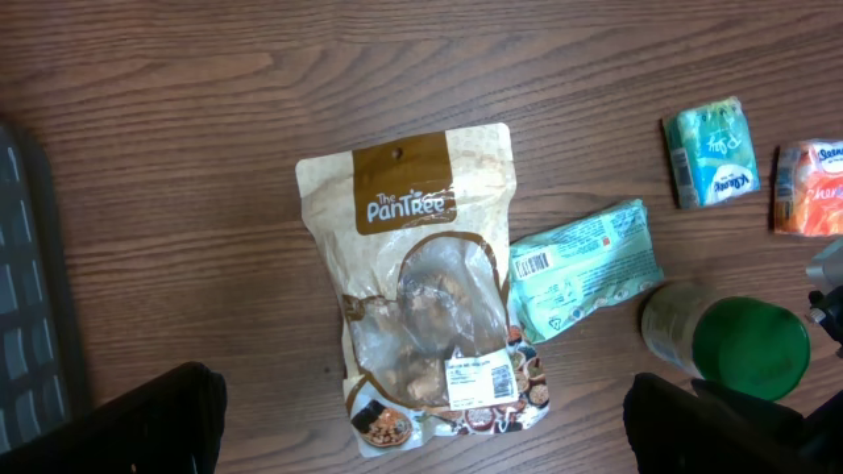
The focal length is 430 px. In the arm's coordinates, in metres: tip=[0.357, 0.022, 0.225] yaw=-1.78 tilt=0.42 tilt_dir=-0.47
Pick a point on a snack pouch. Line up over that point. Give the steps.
Snack pouch: pixel (809, 177)
Going straight down, the gripper lands at: (389, 272)
Gap right in the image ≈ 0.328 m
Gap up in the image ≈ 0.072 m
Image right, in the arm's axes = (cos(yaw), sin(yaw)) = (cos(-1.78), sin(-1.78)) = (-0.208, -0.978)
Image up, in the arm's axes = (-sin(yaw), cos(yaw)) = (0.978, -0.208)
Move = gap right × image right + gap up × image up = 0.328 × (-0.208, -0.978) + 0.072 × (0.978, -0.208) = (0.002, -0.336) m
New position = tip + move = (0.357, 0.022) + (0.002, -0.336) = (0.359, -0.314) m
Length of the move = √(0.002² + (-0.336)²) = 0.336 m
Lined up before the move (within 0.02 m)? 0.336 ≥ 0.02, so no
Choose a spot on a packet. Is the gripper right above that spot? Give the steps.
Packet: pixel (405, 198)
Going straight down, the gripper lands at: (389, 272)
Gap right in the image ≈ 0.011 m
Gap up in the image ≈ 0.050 m
Image right, in the arm's axes = (cos(yaw), sin(yaw)) = (cos(-1.78), sin(-1.78)) = (-0.208, -0.978)
Image up, in the arm's axes = (-sin(yaw), cos(yaw)) = (0.978, -0.208)
Move = gap right × image right + gap up × image up = 0.011 × (-0.208, -0.978) + 0.050 × (0.978, -0.208) = (0.047, -0.021) m
New position = tip + move = (0.357, 0.022) + (0.047, -0.021) = (0.404, 0.001) m
Length of the move = √(0.047² + (-0.021)²) = 0.051 m
Lined up (within 0.02 m)? 0.051 ≥ 0.02, so no
